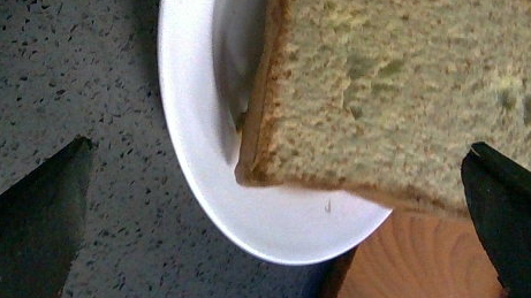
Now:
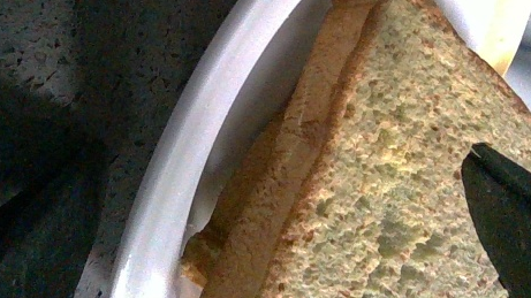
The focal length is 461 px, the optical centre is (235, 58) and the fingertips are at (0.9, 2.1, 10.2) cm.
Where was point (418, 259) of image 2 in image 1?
[385, 77]
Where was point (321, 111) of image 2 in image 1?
[276, 0]
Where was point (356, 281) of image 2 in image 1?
[334, 95]
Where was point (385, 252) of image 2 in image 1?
[354, 76]
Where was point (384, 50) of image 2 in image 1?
out of view
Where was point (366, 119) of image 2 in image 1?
out of view
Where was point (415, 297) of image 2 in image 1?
[389, 101]
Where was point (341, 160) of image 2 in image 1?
[298, 25]
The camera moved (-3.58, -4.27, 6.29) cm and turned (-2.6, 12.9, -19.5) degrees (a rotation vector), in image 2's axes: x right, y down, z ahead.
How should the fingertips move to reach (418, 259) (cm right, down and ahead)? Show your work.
Same point in image 1: (385, 77)
Lens distortion: small
With the camera's turn undone = (385, 77) rotated by (2.6, -12.9, 19.5) degrees = (267, 86)
Shift in y = 86 - 259 = -173 px
Pixels from centre = 86 - 58 = 28 px
Depth = (focal length * move down - pixels from centre * move ahead) / shift = (461 * (-4.27) - 28 * 6.29) / (-173) = (-1968.47 - 176.12) / (-173) = -2144.59 / (-173) = 12.4 cm
Right of the camera = (x - centre x) * depth / focal length = (418 - 235) * 12.4 / 461 = 4.9 cm
Down from the camera = (y - centre y) * depth / focal length = (259 - 58) * 12.4 / 461 = 5.4 cm
Offset = (right, down, depth) - fingertips = (4.9, 5.4, 12.4) - (0.9, 2.1, 10.2) = (4.0, 3.3, 2.2) cm
Between the fingers? no
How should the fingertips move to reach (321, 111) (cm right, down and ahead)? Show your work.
Same point in image 1: (276, 0)
Lens distortion: small
With the camera's turn undone = (276, 0) rotated by (2.6, -12.9, 19.5) degrees = (194, -22)
Shift in y = -22 - 111 = -133 px
Pixels from centre = -22 - 58 = -80 px
Depth = (focal length * move down - pixels from centre * move ahead) / shift = (461 * (-4.27) - (-80) * 6.29) / (-133) = (-1968.47 - (-503.2)) / (-133) = -1465.27 / (-133) = 11.0 cm
Right of the camera = (x - centre x) * depth / focal length = (321 - 235) * 11.0 / 461 = 2.1 cm
Down from the camera = (y - centre y) * depth / focal length = (111 - 58) * 11.0 / 461 = 1.3 cm
Offset = (right, down, depth) - fingertips = (2.1, 1.3, 11.0) - (0.9, 2.1, 10.2) = (1.2, -0.8, 0.8) cm
Between the fingers? maybe
